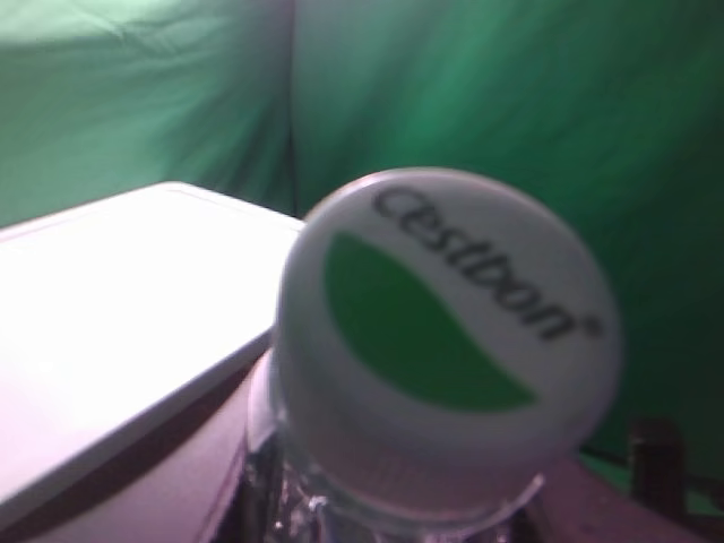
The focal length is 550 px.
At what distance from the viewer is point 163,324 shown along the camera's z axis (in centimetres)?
39.5

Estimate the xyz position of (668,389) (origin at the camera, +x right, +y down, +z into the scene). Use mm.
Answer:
(311, 139, 572)

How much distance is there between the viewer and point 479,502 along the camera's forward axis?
0.06 m

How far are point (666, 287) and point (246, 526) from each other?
555 millimetres

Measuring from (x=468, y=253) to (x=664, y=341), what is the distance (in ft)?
1.88

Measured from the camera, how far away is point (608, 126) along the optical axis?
0.50 meters

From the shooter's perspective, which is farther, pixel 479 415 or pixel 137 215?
pixel 137 215

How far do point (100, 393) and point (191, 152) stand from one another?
1.078 ft

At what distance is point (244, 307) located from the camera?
421 millimetres

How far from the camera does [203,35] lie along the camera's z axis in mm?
559

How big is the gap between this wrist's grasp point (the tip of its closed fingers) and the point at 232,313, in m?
0.31

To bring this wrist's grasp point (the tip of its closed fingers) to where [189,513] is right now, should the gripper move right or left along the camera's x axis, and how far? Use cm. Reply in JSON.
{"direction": "left", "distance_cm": 2.3}

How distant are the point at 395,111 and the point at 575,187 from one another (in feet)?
0.66

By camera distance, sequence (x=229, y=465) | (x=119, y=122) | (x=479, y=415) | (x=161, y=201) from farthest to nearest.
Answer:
(x=161, y=201) → (x=119, y=122) → (x=229, y=465) → (x=479, y=415)

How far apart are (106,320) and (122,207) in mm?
213

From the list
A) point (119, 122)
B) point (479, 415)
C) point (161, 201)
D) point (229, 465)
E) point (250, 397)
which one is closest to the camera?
point (479, 415)

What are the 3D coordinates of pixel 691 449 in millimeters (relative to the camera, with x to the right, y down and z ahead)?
(346, 206, 589)

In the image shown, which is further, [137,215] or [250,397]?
[137,215]

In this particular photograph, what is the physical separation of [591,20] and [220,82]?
36.3 cm

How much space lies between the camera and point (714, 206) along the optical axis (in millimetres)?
485

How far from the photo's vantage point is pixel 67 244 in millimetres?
499

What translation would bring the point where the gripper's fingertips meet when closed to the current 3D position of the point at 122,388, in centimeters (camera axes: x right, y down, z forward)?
(-14.2, 4.7, 20.7)

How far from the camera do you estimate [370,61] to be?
58.9 cm

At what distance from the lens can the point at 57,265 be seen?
18.28 inches

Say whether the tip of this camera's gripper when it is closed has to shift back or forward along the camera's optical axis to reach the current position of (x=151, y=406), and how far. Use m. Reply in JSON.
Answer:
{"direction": "forward", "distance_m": 0.195}

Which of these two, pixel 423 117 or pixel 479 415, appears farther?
pixel 423 117

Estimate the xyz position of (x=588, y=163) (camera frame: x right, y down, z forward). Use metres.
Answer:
(0.211, -0.083, 0.521)
